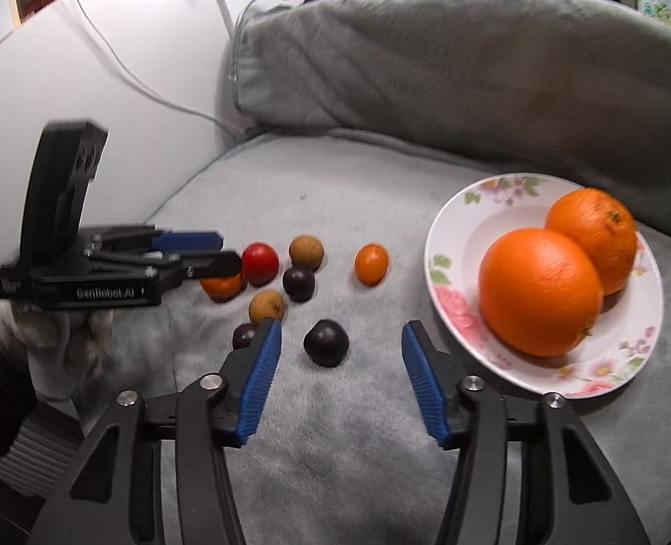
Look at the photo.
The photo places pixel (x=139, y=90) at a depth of 28.2 centimeters.
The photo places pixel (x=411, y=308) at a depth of 18.6 centimeters.
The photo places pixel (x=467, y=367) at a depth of 15.1 centimeters.
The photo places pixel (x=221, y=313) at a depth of 21.8 centimeters.
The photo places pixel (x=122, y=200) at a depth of 33.1 centimeters.
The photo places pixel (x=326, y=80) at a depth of 30.6 centimeters.
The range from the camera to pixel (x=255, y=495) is 12.4 centimeters.
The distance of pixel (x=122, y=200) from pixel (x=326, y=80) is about 32.7 centimeters.
